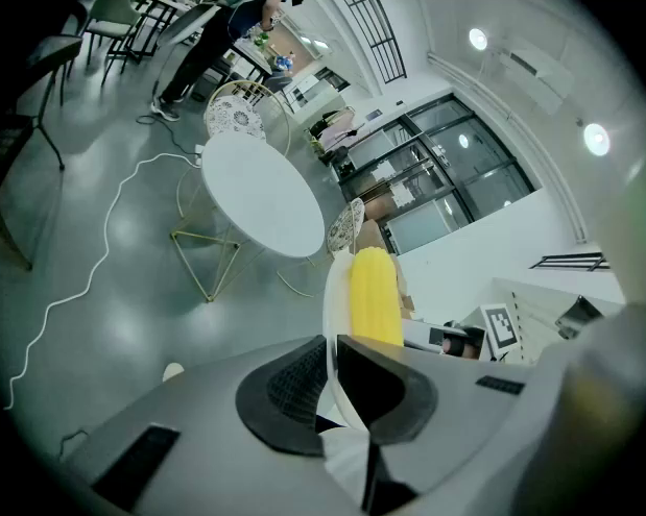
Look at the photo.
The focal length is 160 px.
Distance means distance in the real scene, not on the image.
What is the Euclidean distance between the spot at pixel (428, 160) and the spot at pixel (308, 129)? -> 11.2 ft
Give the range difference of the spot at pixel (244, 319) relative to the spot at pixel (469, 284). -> -4.9 ft
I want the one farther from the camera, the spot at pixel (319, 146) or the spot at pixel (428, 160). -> The spot at pixel (319, 146)
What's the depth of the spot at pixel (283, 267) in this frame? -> 4.2 ft
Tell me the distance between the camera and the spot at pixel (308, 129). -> 12.7 ft
